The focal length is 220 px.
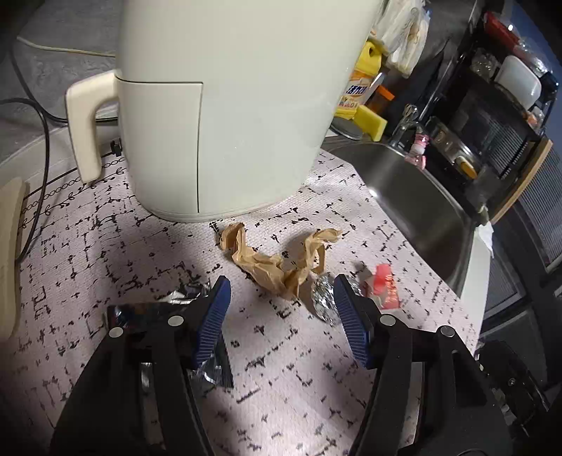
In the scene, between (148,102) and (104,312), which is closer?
(148,102)

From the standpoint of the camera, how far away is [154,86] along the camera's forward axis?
0.287 ft

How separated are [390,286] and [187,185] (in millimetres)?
204

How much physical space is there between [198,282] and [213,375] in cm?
7.7

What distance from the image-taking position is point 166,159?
0.129 m

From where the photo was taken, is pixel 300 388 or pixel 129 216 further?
pixel 129 216

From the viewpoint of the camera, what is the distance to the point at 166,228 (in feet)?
0.611

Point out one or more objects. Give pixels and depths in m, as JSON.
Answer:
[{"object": "cream appliance", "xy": [224, 105], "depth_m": 0.110}, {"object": "foil ball", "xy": [321, 298], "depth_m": 0.160}, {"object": "red wrapper", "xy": [384, 285], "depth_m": 0.189}, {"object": "bench", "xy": [281, 386], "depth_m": 0.132}, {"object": "crumpled brown paper", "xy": [276, 259], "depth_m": 0.173}]

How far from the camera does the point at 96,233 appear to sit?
0.512 feet

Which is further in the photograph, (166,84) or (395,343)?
(166,84)

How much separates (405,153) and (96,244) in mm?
656

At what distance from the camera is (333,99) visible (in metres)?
0.155

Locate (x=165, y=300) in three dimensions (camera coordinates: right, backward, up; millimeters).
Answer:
(-91, -147, -60)

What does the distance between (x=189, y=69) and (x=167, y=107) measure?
0.026 meters

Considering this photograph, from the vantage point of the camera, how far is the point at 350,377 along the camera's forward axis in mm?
146

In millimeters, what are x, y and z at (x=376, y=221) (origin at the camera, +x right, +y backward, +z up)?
(127, -269, 5)

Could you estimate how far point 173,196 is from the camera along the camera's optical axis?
0.155m

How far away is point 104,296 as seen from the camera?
128 mm
